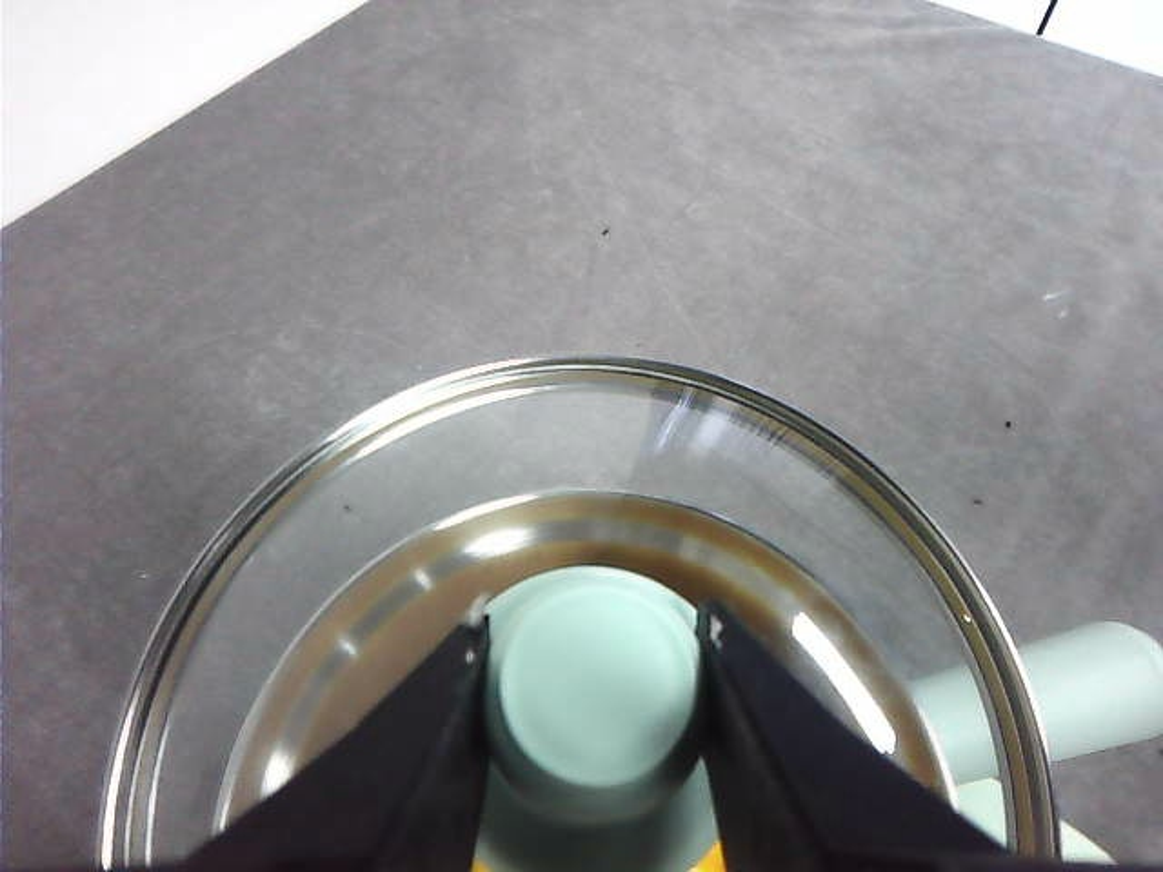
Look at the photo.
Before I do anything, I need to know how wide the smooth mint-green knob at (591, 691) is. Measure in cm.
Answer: about 2.6 centimetres
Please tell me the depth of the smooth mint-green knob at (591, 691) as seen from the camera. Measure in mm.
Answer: about 104 millimetres
